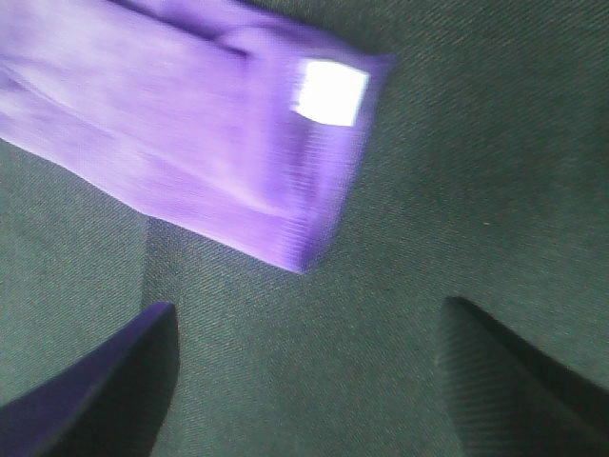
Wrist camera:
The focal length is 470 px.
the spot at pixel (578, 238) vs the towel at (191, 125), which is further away the towel at (191, 125)
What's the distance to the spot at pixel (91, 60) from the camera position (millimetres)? 243 mm
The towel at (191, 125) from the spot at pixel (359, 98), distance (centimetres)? 8 cm
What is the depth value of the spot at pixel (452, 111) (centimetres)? 20 cm
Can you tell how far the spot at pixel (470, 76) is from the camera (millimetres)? 190 mm
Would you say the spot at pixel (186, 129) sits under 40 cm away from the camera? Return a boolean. true
